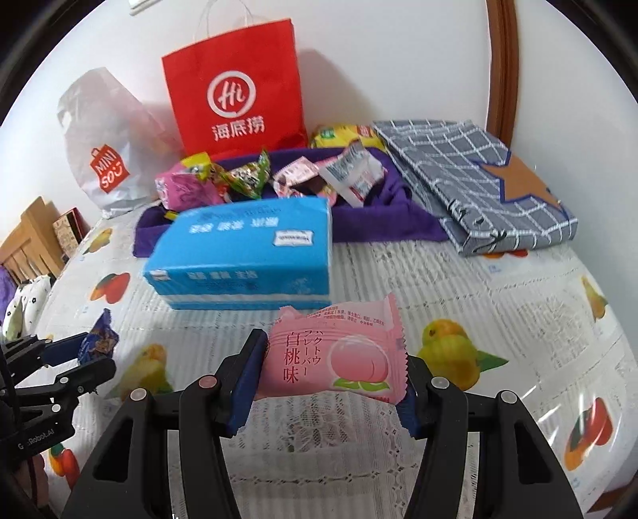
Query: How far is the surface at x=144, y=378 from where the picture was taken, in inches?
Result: 5.9 in.
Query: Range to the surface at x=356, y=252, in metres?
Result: 0.240 m.
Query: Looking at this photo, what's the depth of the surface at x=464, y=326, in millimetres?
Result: 172 mm.
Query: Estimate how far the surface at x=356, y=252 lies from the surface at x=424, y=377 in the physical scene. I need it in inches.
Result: 6.7 in.
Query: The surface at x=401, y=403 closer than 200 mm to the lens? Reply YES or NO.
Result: YES.
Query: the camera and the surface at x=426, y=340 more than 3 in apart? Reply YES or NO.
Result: YES.
